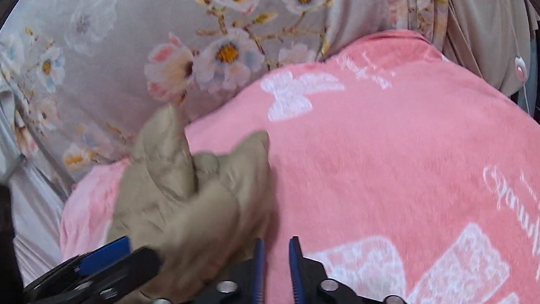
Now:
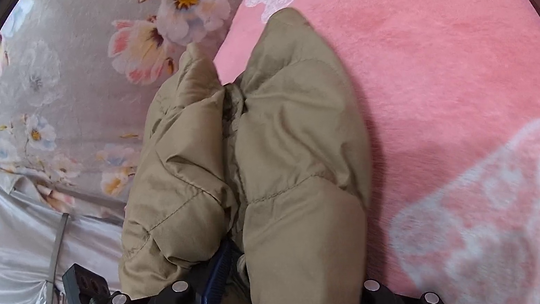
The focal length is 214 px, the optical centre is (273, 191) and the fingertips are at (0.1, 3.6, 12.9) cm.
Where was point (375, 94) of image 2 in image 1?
[313, 206]
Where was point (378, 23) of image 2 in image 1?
[333, 170]
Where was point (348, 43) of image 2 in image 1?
[313, 174]
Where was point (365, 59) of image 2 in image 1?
[316, 187]
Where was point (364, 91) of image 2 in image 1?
[308, 203]
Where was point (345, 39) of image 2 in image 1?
[313, 171]
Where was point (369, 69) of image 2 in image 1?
[316, 193]
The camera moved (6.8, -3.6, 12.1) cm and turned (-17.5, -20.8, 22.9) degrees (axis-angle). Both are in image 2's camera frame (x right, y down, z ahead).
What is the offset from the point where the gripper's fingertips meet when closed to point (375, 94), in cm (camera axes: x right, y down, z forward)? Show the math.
Same point in image 1: (313, 206)
Lens distortion: too large to triangulate
Estimated depth: about 11.4 cm
Right of the camera: about 6.5 cm
Down from the camera: about -6.2 cm
From the fingertips = (right, down, depth) - fingertips = (6.5, -6.2, 11.4) - (0.1, 3.6, 12.9) = (6.4, -9.8, -1.5) cm
Would closing now pinch that exact spot? no
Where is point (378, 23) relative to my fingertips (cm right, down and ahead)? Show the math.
Same point in image 1: (333, 170)
Lens distortion: too large to triangulate
Estimated depth: about 11.5 cm
Right of the camera: about 8.3 cm
Down from the camera: about -13.4 cm
From the fingertips = (right, down, depth) - fingertips = (8.3, -13.4, 11.5) - (0.1, 3.6, 12.9) = (8.2, -17.0, -1.4) cm
Would closing now pinch that exact spot? no
